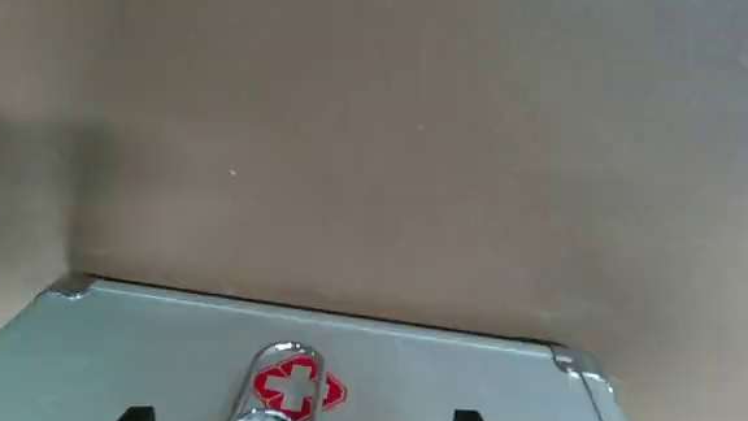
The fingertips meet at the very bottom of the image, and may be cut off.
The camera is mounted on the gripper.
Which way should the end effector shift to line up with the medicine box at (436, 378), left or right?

right

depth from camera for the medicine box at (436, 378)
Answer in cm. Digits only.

19.3

